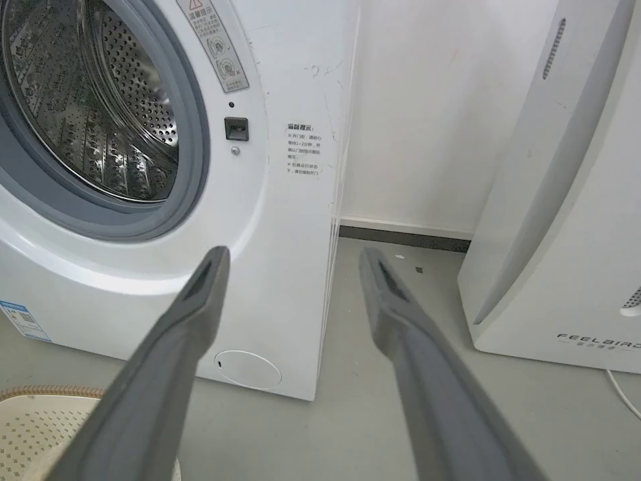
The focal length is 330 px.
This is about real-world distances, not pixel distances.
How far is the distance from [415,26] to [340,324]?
0.63m

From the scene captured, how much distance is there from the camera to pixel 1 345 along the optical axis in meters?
0.62

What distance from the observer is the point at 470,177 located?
2.715ft

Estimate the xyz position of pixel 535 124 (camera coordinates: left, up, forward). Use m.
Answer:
(-0.330, 0.178, 0.529)

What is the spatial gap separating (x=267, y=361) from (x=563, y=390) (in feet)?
1.86

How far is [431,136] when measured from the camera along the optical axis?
0.78m

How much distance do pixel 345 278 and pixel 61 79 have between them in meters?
0.76

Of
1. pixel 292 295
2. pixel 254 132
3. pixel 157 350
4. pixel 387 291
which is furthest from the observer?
pixel 292 295

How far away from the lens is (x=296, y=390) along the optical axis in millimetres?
551

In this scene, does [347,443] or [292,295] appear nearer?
[292,295]

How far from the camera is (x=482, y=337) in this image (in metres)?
0.67

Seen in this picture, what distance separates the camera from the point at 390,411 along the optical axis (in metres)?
0.59

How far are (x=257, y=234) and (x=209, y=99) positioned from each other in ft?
0.47

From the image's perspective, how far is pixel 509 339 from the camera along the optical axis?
2.159 feet

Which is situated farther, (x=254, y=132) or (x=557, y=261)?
(x=557, y=261)

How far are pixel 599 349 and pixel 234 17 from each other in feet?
2.59

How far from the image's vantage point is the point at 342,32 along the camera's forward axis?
0.24 meters

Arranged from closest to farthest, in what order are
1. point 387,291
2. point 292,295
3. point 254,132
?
point 387,291
point 254,132
point 292,295

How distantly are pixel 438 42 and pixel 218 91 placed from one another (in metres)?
0.56

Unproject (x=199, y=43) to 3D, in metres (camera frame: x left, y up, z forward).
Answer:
(0.104, 0.170, 0.270)

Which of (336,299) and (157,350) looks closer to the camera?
(157,350)

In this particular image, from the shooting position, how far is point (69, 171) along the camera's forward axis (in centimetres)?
47.6

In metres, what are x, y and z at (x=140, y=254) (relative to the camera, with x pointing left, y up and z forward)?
(0.249, -0.019, 0.434)
